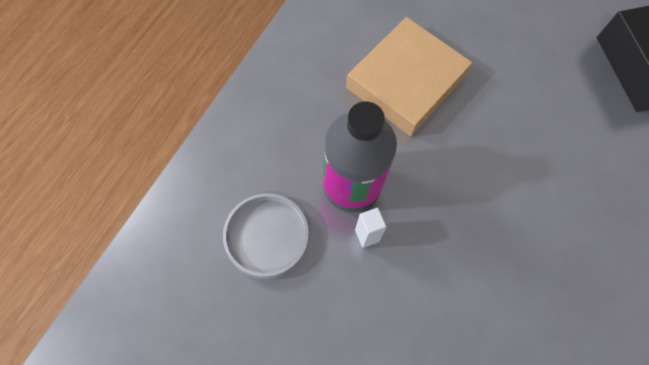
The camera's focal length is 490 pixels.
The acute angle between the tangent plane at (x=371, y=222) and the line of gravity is 89 degrees.
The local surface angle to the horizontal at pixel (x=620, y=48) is 90 degrees.
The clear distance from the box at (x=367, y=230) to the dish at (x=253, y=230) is 0.049 m.
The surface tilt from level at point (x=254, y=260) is 0 degrees.
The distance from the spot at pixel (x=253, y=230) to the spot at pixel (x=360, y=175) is 0.146 m.
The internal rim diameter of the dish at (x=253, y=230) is 0.081 m.
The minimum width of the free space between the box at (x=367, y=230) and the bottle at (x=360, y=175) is 0.017 m.
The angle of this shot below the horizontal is 69 degrees.
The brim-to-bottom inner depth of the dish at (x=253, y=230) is 0.013 m.
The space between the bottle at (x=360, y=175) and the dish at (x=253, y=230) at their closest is 0.033 m.
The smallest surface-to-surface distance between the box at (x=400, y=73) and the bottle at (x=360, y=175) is 0.057 m.
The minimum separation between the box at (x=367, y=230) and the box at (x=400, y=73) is 0.115 m.
